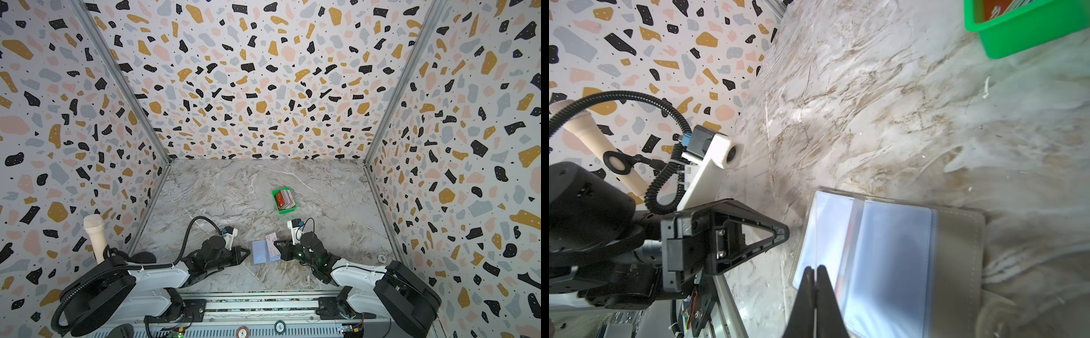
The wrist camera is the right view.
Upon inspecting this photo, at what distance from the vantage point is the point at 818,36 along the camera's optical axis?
396mm

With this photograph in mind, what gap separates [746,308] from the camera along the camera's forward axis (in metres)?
0.257

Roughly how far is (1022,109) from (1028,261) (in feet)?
0.295

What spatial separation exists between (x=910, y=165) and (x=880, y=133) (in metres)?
0.050

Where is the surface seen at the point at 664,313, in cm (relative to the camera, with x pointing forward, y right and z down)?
(46.7, -37.1, 33.7)

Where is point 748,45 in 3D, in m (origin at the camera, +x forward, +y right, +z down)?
(0.668, -0.235, -0.403)

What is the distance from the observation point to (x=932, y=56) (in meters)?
0.189

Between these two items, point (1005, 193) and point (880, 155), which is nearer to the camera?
point (1005, 193)

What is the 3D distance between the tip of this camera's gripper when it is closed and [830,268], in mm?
98

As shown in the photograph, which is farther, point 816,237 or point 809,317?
point 816,237

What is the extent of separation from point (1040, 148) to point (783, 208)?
0.818 feet

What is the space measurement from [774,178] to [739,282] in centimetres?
15.8

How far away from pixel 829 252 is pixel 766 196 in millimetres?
164

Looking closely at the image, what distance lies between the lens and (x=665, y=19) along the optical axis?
0.533m

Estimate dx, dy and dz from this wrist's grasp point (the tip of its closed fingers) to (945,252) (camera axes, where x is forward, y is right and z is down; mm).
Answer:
(34, 89, 3)

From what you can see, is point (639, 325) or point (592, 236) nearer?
point (592, 236)

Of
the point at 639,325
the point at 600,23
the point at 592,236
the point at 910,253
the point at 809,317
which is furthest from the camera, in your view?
the point at 639,325

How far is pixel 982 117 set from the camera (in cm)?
14.0

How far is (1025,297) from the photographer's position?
0.099m

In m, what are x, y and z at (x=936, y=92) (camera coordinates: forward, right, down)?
(0.172, 0.110, -0.063)

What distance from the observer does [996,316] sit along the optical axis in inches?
4.07

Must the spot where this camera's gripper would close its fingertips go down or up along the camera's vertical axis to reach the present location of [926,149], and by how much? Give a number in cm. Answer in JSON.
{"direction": "up", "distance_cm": 6.5}

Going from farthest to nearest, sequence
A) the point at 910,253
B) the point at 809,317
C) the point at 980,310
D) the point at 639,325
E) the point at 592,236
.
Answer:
the point at 639,325 > the point at 592,236 > the point at 910,253 > the point at 980,310 > the point at 809,317

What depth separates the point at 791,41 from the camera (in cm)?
50.4

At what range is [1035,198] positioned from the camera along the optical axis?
108 mm

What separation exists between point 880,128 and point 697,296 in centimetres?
41.3

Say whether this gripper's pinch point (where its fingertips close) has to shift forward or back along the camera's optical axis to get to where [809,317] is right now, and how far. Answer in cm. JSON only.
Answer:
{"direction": "back", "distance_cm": 3.1}
